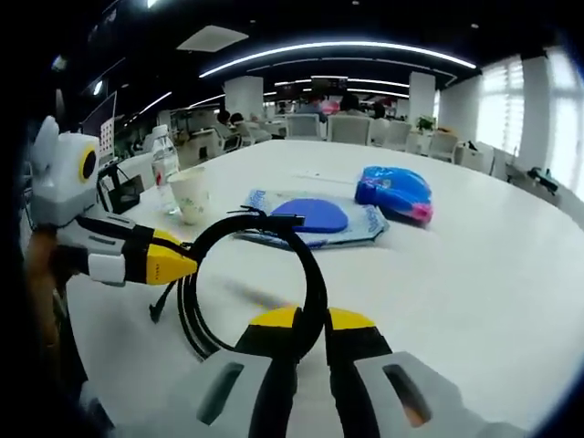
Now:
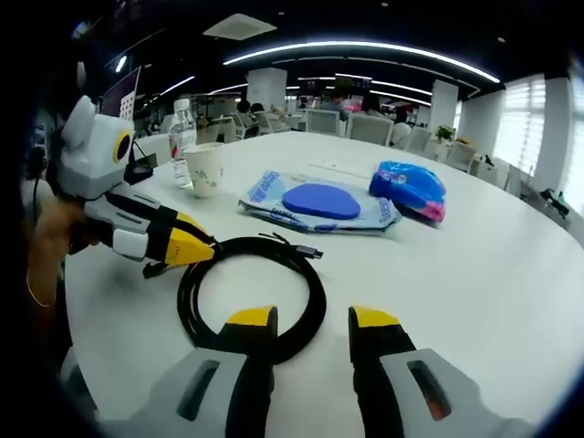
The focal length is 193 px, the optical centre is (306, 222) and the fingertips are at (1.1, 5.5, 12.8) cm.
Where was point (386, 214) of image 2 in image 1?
[374, 222]
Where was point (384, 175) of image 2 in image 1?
[369, 182]
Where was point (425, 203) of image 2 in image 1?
[412, 206]
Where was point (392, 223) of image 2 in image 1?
[381, 232]
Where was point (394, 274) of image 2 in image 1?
[387, 283]
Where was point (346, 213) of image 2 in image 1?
[334, 226]
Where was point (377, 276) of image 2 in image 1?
[370, 288]
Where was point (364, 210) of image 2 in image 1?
[352, 220]
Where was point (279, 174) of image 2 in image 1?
[265, 192]
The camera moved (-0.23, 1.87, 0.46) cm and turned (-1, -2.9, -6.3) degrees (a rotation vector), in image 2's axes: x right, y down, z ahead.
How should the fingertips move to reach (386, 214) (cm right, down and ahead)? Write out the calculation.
In image 1: (374, 222)
Lens distortion: too large to triangulate
Estimated depth ≈ 24.7 cm
Right of the camera ≈ 10.8 cm
Down from the camera ≈ -1.1 cm
From the fingertips = (right, down, depth) − fingertips = (10.8, -1.1, 24.7) − (1.1, 5.5, 12.8) = (9.7, -6.6, 11.9) cm
Between the fingers? no
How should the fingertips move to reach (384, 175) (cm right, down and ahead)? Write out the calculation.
In image 1: (369, 182)
Lens distortion: too large to triangulate
Estimated depth ≈ 29.5 cm
Right of the camera ≈ 12.9 cm
Down from the camera ≈ -7.7 cm
From the fingertips = (right, down, depth) − fingertips = (12.9, -7.7, 29.5) − (1.1, 5.5, 12.8) = (11.8, -13.2, 16.7) cm
Between the fingers? no
